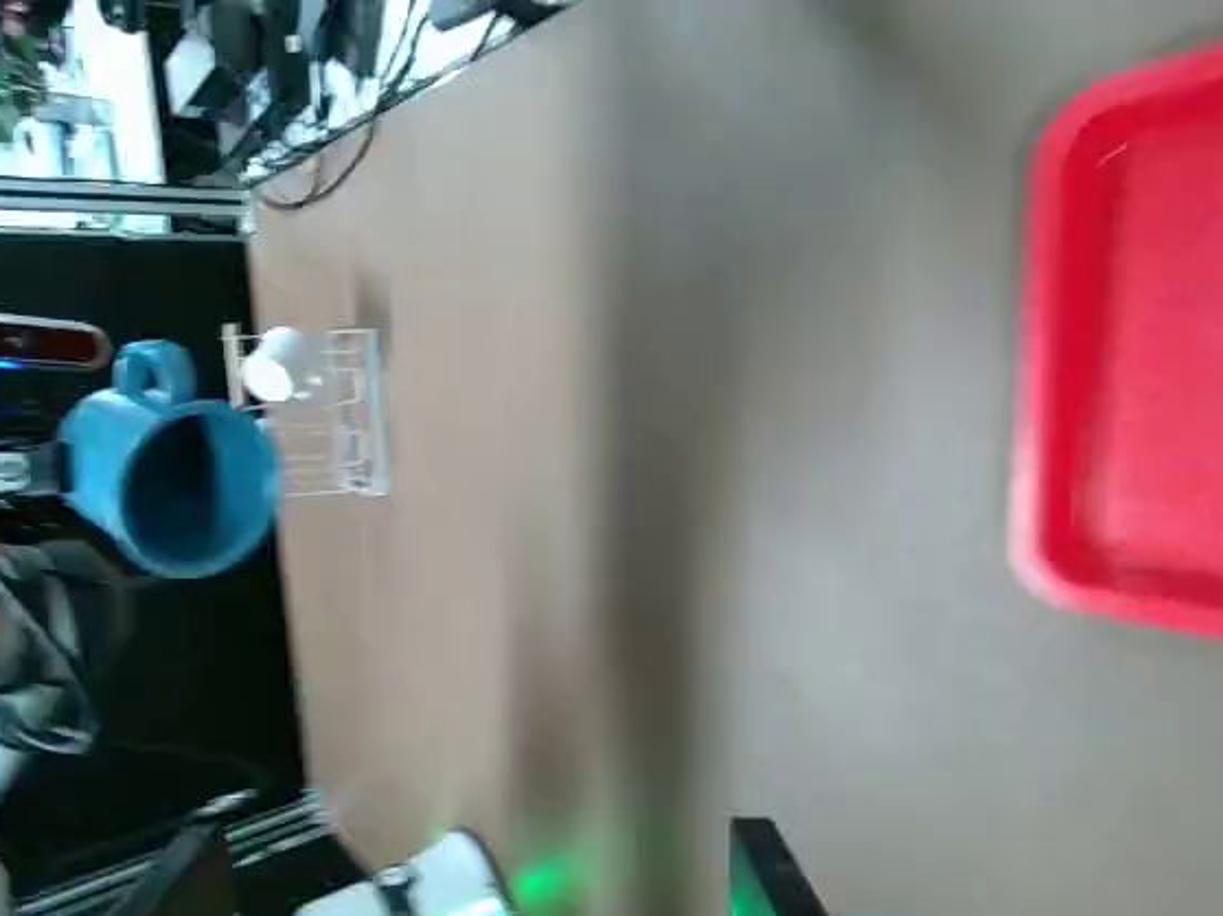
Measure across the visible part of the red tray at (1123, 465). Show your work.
Real size ≈ 26.1 cm
Edge pixels: (1121, 75), (1121, 616)
Size in pixels = 616 - 75 = 541 px
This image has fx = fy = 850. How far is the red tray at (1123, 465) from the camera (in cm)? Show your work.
Depth = focal length * real size / size in pixels = 850 * 26.1 / 541 = 41.0 cm
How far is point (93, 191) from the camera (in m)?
1.393
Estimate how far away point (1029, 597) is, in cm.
49.6
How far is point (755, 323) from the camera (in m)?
0.628
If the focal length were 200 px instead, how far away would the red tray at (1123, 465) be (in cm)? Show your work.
Depth = focal length * real size / size in pixels = 200 * 26.1 / 541 = 9.6 cm
